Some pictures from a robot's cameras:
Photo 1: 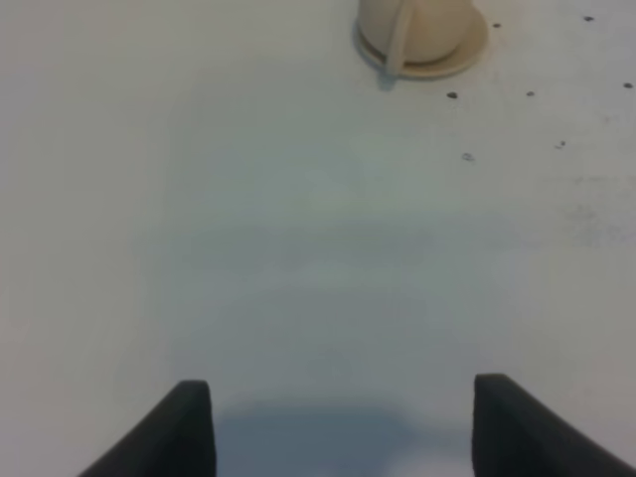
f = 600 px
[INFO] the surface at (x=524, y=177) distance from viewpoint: 43.6 centimeters
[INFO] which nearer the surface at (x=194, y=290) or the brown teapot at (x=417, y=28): the surface at (x=194, y=290)
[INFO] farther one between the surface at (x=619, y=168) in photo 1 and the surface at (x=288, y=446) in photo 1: the surface at (x=619, y=168) in photo 1
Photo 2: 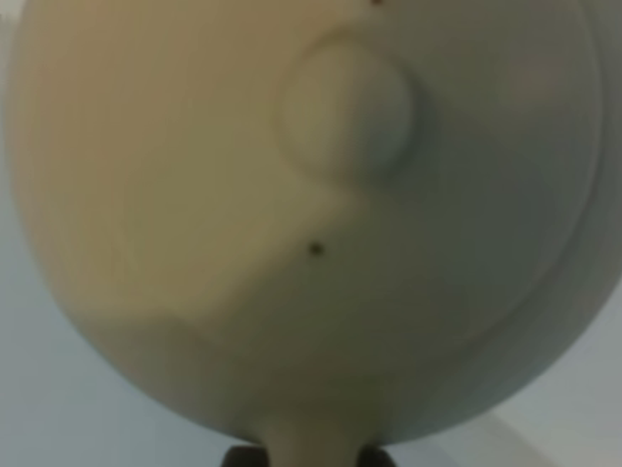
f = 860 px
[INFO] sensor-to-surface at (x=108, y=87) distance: 10.4 centimeters
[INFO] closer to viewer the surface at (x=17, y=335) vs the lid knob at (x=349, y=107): the lid knob at (x=349, y=107)
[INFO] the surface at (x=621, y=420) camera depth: 31.9 centimeters
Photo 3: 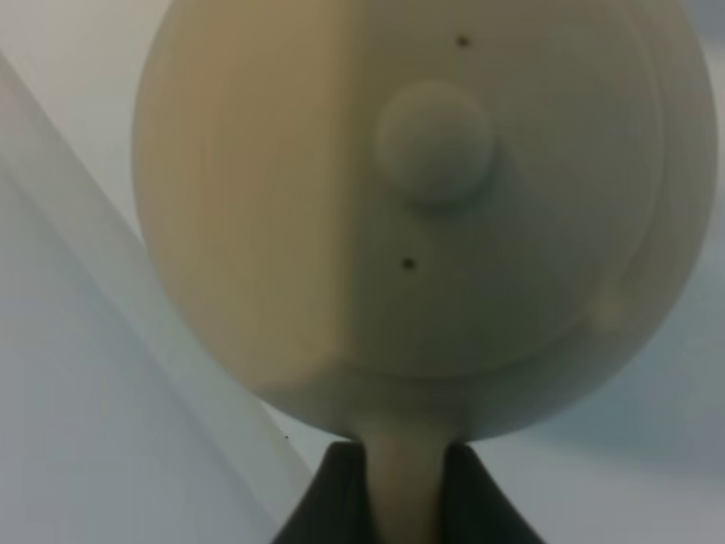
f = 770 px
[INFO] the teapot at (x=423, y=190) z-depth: 10.0 centimeters
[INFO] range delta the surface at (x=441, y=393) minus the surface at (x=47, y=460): -20.2 centimeters
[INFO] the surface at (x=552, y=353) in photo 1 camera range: 36.2 centimeters
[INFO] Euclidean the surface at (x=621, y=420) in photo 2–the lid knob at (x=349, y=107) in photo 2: 26.0 centimeters
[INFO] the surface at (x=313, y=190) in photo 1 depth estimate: 42.7 centimeters
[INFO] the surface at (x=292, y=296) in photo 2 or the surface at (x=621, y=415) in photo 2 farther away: the surface at (x=621, y=415) in photo 2
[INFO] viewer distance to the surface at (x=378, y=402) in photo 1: 34.4 centimeters
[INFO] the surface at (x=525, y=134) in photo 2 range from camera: 10.4 centimeters
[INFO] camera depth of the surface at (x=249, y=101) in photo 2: 10.1 centimeters
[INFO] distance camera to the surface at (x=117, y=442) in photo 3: 32.0 centimeters
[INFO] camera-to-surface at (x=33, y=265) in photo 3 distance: 31.7 centimeters
